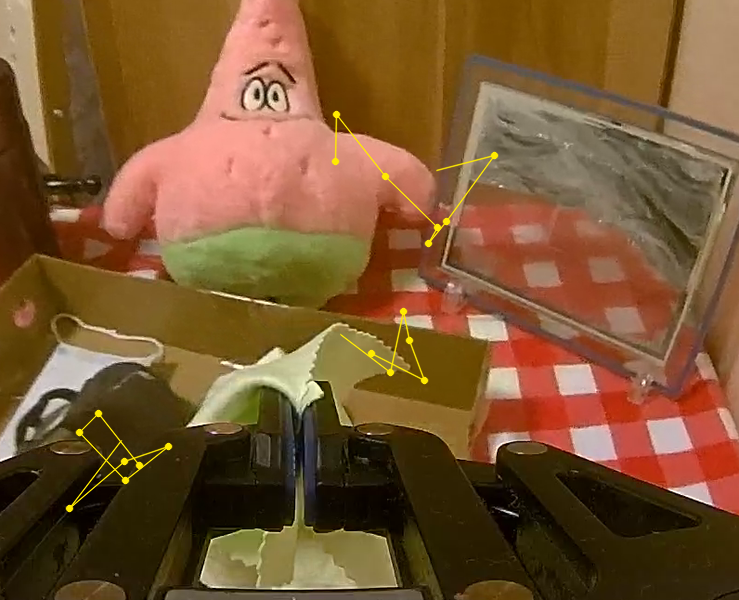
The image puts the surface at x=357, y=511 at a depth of 9 cm.
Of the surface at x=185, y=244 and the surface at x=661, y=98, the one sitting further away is the surface at x=661, y=98.
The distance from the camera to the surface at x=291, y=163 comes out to 45 cm.
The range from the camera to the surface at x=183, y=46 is 53 cm.
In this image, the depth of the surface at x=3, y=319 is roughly 44 cm.
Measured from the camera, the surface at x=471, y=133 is 48 cm away.
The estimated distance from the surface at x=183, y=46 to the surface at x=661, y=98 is 42 cm.
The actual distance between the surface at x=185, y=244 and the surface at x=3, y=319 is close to 14 cm.
